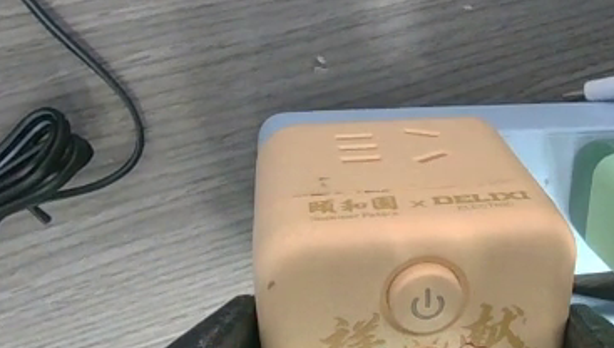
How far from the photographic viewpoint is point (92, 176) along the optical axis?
0.194m

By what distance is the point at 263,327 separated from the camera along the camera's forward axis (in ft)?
0.394

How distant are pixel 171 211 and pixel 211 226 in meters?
0.011

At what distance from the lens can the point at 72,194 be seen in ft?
0.628

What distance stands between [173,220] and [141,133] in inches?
1.00

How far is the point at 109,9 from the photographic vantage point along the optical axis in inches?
7.21

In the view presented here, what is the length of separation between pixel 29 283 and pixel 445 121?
117mm

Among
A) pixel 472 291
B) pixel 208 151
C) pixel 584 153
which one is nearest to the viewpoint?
pixel 472 291

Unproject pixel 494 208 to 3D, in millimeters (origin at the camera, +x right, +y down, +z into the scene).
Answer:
(31, 6, 117)

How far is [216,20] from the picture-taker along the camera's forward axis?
0.620ft

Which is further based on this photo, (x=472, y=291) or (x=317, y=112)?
(x=317, y=112)

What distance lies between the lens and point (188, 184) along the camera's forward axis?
0.657 feet

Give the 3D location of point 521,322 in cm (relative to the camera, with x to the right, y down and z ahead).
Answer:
(3.6, 2.5, 11.8)

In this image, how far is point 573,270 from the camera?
117mm

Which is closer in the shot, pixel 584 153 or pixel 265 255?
pixel 265 255

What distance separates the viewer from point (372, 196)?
0.124 m

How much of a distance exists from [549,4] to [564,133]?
0.170 ft

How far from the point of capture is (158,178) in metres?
0.198

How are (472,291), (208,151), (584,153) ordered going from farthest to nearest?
1. (208,151)
2. (584,153)
3. (472,291)

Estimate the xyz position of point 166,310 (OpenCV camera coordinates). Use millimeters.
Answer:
(-39, 39, 210)

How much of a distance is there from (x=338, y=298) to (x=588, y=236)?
0.284 ft

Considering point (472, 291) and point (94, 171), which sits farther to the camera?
point (94, 171)
